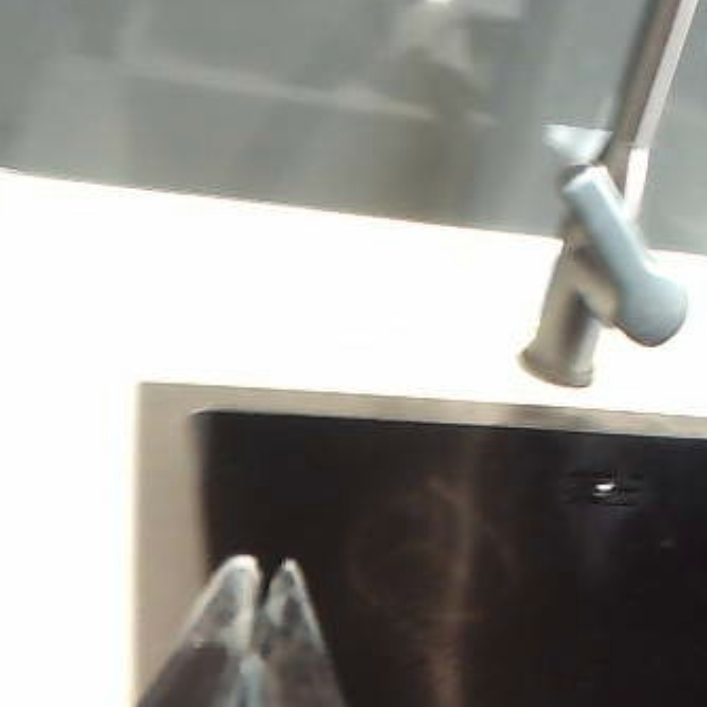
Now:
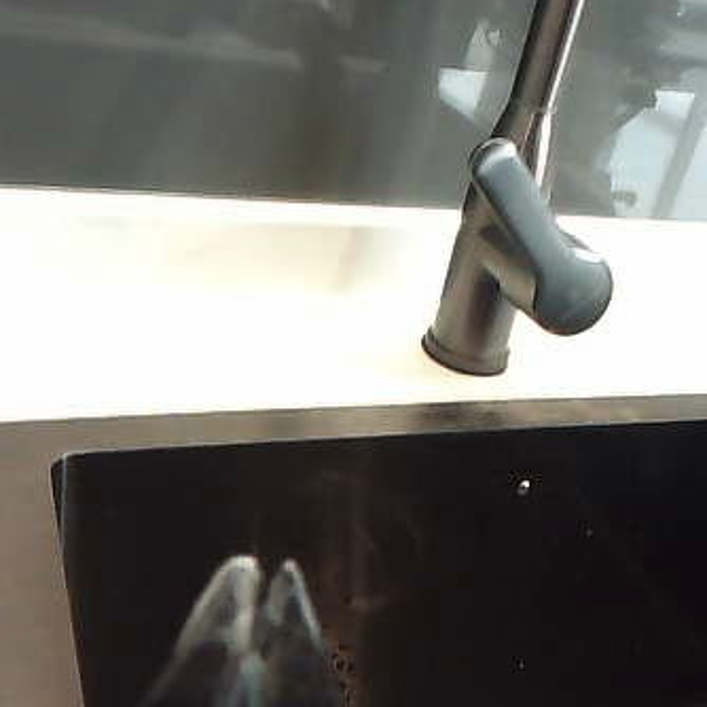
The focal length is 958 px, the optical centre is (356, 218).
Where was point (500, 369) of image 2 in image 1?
[586, 383]
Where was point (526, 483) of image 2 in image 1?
[604, 486]
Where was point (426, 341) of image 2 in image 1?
[523, 357]
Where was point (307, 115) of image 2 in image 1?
[423, 147]
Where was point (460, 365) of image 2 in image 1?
[550, 376]
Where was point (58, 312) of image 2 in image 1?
[200, 304]
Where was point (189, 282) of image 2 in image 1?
[312, 290]
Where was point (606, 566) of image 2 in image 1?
[683, 575]
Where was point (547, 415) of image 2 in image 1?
[627, 422]
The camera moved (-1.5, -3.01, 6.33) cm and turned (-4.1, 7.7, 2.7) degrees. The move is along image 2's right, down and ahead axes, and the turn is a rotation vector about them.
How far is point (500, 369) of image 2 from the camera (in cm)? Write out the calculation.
In image 1: (586, 383)
Lens distortion: small
Corrected for the turn = (586, 383) rotated by (4.1, -7.7, -2.7) degrees = (457, 302)
Parallax in y = 302 - 369 = -67 px
Pixels from centre = 302 - 218 = 84 px
Depth = (focal length * move down - pixels from centre * move ahead) / parallax = (958 * (-3.01) - 84 * 6.33) / (-67) = (-2883.58 - 531.72) / (-67) = -3415.3 / (-67) = 51.0 cm
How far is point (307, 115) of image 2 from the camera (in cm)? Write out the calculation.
In image 1: (423, 147)
Lens distortion: small
Corrected for the turn = (423, 147) rotated by (4.1, -7.7, -2.7) degrees = (289, 77)
Parallax in y = 77 - 115 = -38 px
Pixels from centre = 77 - 218 = -141 px
Depth = (focal length * move down - pixels from centre * move ahead) / parallax = (958 * (-3.01) - (-141) * 6.33) / (-38) = (-2883.58 - (-892.53)) / (-38) = -1991.05 / (-38) = 52.4 cm
